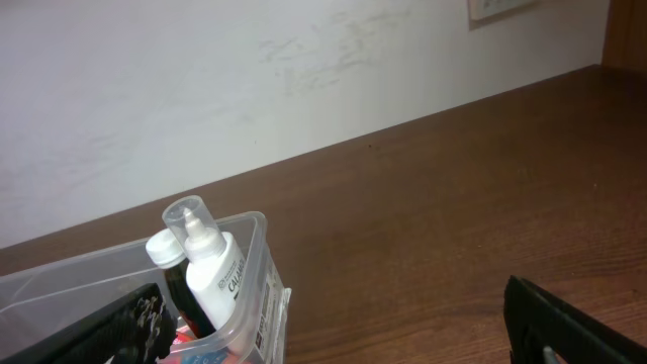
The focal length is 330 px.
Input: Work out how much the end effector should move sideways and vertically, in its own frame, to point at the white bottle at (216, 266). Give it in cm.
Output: 8 to the left / 9 down
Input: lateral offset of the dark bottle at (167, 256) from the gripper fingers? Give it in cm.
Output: 12 to the left
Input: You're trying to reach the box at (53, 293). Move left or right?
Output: left
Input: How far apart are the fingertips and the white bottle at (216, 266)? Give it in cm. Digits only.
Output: 17
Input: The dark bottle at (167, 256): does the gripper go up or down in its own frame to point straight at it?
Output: down
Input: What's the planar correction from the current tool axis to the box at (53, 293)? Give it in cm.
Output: 28 to the left / 17 down
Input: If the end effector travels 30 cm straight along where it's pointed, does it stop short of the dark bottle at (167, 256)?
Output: No
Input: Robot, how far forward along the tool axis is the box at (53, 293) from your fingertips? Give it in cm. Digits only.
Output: 18
